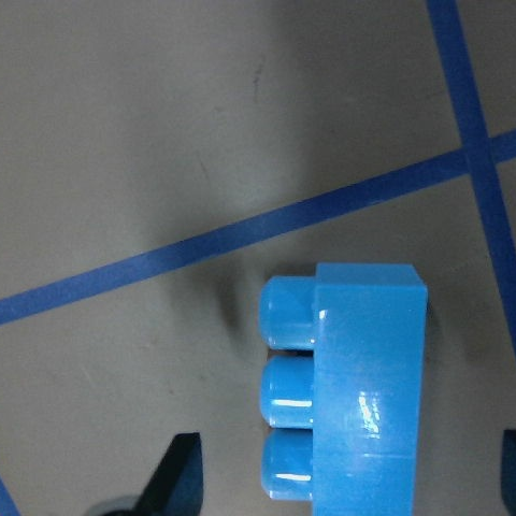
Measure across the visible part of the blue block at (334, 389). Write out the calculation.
True size ≈ 5.8 cm
Endpoints: (261, 389), (419, 389)
Size in the image = 419 - 261 = 158 px
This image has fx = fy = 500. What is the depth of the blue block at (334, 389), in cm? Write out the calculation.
Depth = focal length * true size / size in the image = 500 * 5.8 / 158 = 18.4 cm
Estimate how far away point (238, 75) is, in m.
0.180
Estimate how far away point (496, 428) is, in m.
0.211
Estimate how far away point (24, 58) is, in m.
0.180
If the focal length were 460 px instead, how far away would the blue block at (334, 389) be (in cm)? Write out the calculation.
Depth = focal length * true size / size in the image = 460 * 5.8 / 158 = 16.9 cm
